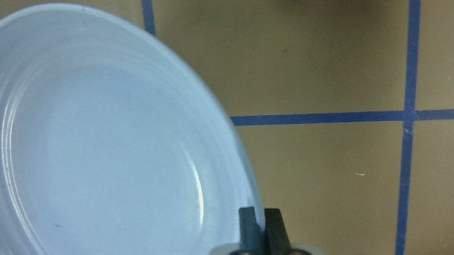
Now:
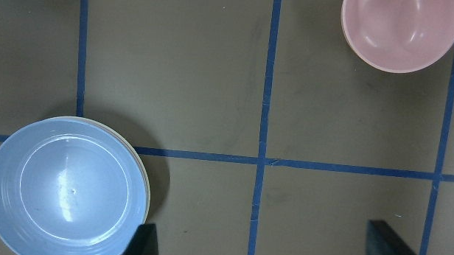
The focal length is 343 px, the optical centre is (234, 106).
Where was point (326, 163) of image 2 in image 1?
[249, 117]
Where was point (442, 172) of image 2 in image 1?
[416, 108]
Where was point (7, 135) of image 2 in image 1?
out of view
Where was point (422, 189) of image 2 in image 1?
[390, 135]
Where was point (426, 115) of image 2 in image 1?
[381, 28]
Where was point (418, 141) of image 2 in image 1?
[374, 68]
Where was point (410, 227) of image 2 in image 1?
[378, 188]
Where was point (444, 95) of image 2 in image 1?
out of view
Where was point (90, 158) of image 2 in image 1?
out of view
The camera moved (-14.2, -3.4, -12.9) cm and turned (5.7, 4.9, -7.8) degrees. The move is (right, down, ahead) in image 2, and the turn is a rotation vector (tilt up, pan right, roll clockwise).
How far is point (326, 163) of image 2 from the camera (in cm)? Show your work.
In image 1: (249, 117)
Lens distortion: small
Without the rotation = (249, 117) rotated by (-5.7, -4.9, 7.8) degrees = (216, 151)
Shift in x = 216 − 326 = -110 px
Pixels from centre = 216 − 234 = -18 px
Depth = (focal length × move right − pixels from centre × move ahead) ÷ shift = (343 × (-14.2) − (-18) × (-12.9)) ÷ (-110) = (-4870.6 − 232.2) ÷ (-110) = -5102.8 ÷ (-110) = 46.4 cm
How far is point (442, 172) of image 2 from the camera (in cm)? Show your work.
In image 1: (416, 108)
Lens distortion: small
Without the rotation = (416, 108) rotated by (-5.7, -4.9, 7.8) degrees = (377, 163)
Shift in x = 377 − 442 = -65 px
Pixels from centre = 377 − 234 = 143 px
Depth = (focal length × move right − pixels from centre × move ahead) ÷ shift = (343 × (-14.2) − 143 × (-12.9)) ÷ (-65) = (-4870.6 − (-1844.7)) ÷ (-65) = -3025.9 ÷ (-65) = 46.6 cm
